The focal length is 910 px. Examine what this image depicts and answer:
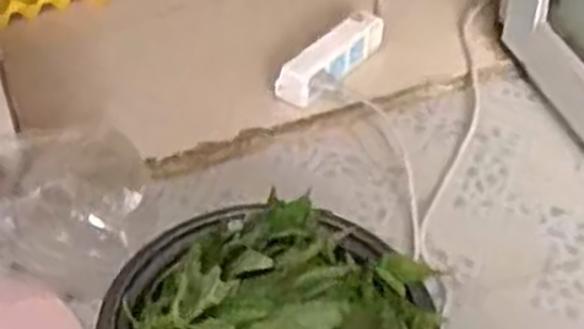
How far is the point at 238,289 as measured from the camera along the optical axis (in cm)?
76.3

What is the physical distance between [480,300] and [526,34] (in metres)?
0.382

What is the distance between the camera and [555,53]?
1149 millimetres

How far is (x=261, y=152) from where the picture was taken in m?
1.115

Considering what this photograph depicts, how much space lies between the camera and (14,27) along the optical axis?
1306 mm

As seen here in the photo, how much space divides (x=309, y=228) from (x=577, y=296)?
1.015 ft

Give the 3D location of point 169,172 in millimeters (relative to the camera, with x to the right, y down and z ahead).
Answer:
(-150, 10, 1103)

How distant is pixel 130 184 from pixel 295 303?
0.294 m

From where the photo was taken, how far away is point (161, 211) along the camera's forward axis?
1056mm

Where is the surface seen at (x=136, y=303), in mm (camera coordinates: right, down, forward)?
(-139, 125, 800)

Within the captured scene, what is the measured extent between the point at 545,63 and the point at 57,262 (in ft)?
2.102

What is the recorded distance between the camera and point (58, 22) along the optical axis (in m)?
1.350

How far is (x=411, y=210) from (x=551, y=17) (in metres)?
0.307

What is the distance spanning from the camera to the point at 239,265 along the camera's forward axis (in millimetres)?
780

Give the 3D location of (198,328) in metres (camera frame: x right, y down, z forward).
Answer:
(-0.078, 0.135, 0.743)

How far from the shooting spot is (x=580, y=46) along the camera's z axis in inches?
43.42

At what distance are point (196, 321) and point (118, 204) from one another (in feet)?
0.771

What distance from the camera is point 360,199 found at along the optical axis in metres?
1.060
